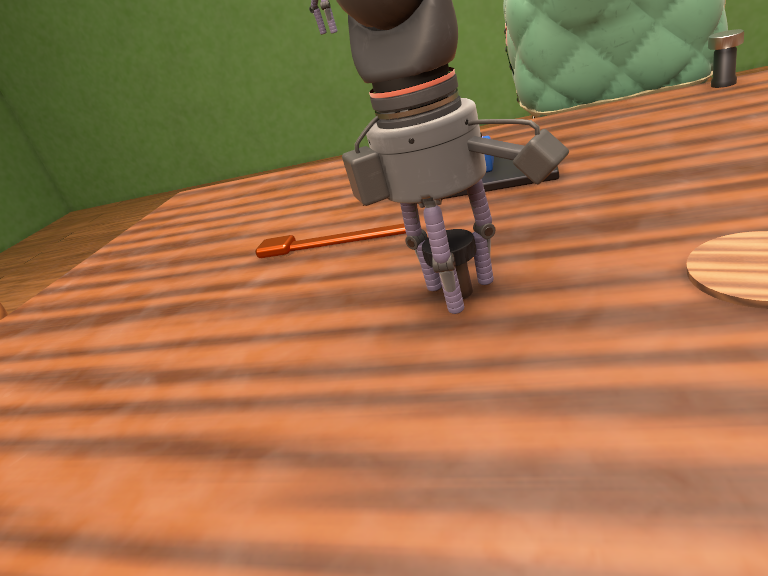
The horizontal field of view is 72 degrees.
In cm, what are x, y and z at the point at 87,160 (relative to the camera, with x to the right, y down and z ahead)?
(-263.5, -113.3, 469.8)

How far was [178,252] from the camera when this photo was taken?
762 millimetres

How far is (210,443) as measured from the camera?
0.378 m

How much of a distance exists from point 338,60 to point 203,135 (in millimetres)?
1327

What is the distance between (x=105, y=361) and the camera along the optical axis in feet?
1.736

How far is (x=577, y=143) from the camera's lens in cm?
72.1

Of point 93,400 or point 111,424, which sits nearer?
point 111,424

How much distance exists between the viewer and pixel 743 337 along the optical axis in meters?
0.332

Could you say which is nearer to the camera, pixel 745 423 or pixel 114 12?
pixel 745 423

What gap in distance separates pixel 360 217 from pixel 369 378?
1.111 ft

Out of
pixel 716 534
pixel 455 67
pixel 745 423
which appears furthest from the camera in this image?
pixel 455 67

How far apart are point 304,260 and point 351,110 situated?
11.902ft

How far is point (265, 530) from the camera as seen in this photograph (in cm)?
30.0

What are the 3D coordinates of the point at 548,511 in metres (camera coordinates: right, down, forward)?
(0.082, 0.112, 0.265)

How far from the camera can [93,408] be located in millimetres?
459

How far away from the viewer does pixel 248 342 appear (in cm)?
48.8

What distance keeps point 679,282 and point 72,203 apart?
5.622 meters

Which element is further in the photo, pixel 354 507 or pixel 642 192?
pixel 642 192

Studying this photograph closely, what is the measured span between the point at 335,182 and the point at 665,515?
706 mm

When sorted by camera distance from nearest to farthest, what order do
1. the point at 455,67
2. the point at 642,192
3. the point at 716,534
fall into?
the point at 716,534, the point at 642,192, the point at 455,67

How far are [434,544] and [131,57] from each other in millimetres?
4749

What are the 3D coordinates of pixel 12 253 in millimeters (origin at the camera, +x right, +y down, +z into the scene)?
(-2966, -275, 4221)

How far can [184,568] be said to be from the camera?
0.292 metres
